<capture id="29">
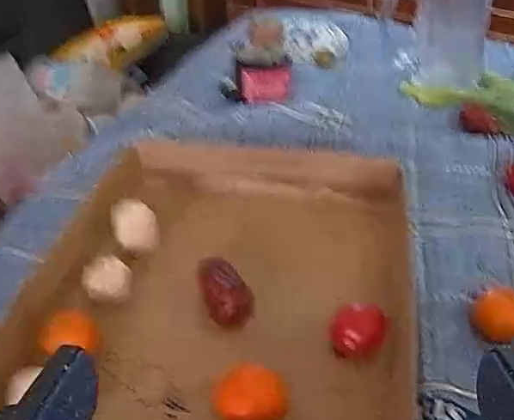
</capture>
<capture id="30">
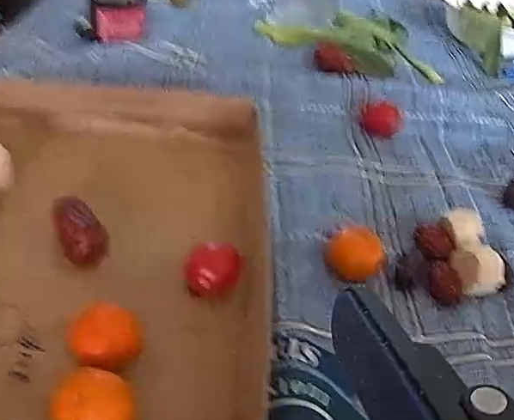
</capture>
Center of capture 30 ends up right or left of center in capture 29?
right
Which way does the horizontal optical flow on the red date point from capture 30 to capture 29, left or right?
right
